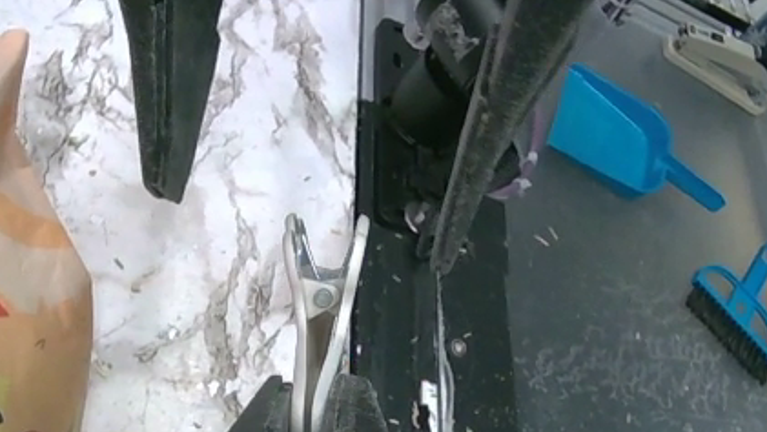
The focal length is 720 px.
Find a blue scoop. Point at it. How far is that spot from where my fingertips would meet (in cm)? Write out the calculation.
Where the fingertips would meet: at (314, 393), depth: about 14.9 cm
Blue scoop: at (607, 130), depth: about 66.4 cm
Forward = object depth - fingertip depth = 66.4 - 14.9 = 51.5 cm
Right of the fingertips: about 24.8 cm
Down from the fingertips: about -18.1 cm
Straight-line distance = sqrt(forward^2 + right^2 + down^2) = sqrt(51.5^2 + 24.8^2 + (-18.1)^2) = 60.0 cm
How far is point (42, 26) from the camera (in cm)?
44.3
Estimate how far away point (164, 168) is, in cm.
17.9
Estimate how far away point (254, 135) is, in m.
0.485
